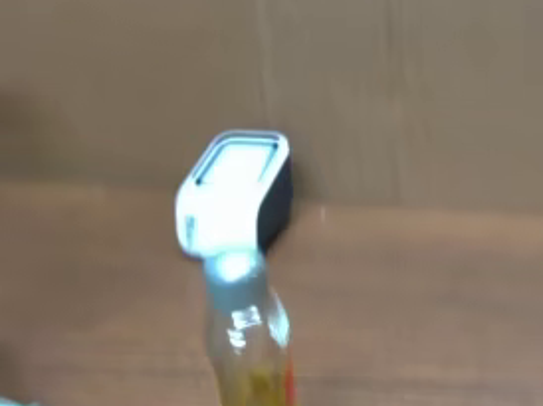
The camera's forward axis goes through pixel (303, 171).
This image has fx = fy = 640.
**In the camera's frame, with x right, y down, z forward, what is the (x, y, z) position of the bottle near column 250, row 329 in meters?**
(-0.026, 0.080, 0.323)

